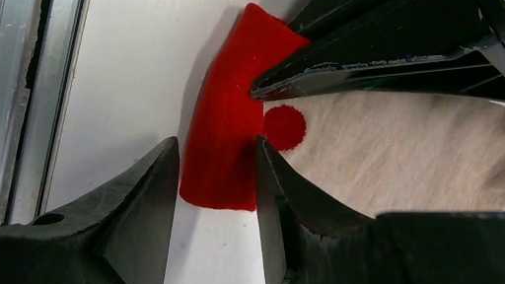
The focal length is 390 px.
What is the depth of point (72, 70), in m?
0.141
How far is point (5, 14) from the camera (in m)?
0.127
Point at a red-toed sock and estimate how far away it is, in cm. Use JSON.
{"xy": [217, 177], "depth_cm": 16.1}
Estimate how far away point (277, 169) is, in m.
0.108
